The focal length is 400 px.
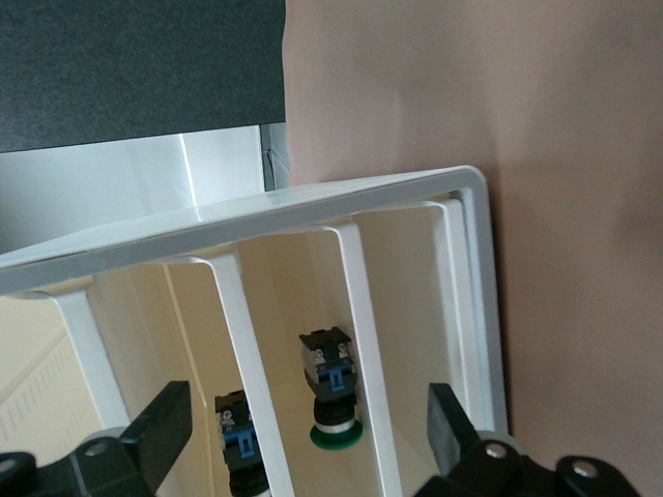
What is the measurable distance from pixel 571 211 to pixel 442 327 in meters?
0.115

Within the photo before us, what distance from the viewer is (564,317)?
0.210 metres

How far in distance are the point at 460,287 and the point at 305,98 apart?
377 mm

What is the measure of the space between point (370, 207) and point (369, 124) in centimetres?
18.9

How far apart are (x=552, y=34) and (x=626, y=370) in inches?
6.22

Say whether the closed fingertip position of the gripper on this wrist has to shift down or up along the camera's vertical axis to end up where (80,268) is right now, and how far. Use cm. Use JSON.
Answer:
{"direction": "up", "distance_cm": 5.5}

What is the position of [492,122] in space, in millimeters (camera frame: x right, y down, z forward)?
(91, -75, 230)

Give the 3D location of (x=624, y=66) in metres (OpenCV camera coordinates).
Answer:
(0.115, -0.074, 0.158)

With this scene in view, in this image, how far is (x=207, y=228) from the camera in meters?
0.186

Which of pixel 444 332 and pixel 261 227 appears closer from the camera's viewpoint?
pixel 261 227

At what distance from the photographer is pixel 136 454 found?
0.113 m

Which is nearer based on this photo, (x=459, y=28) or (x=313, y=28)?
(x=459, y=28)

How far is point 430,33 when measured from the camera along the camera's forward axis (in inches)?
10.39

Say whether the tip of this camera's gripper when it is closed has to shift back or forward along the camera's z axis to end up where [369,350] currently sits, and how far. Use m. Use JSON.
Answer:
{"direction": "forward", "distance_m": 0.064}

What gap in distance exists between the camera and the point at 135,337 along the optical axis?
0.813ft

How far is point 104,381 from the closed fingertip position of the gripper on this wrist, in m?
0.102

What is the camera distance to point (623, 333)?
0.180 meters

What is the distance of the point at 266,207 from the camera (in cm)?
20.4

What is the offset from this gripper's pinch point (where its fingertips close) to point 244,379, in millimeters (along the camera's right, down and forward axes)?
(-36, 3, 43)

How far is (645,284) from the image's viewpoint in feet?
0.547

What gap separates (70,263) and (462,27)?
0.244 meters

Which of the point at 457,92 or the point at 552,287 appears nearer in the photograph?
the point at 552,287

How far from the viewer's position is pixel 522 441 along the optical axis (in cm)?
25.9

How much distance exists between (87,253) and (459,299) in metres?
0.202

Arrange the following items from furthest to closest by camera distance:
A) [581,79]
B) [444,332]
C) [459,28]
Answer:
[444,332]
[459,28]
[581,79]

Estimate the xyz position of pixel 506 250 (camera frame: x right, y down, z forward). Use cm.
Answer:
(10.3, -0.2, 24.0)

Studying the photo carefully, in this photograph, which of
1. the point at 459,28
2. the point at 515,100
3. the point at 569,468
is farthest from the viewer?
the point at 459,28
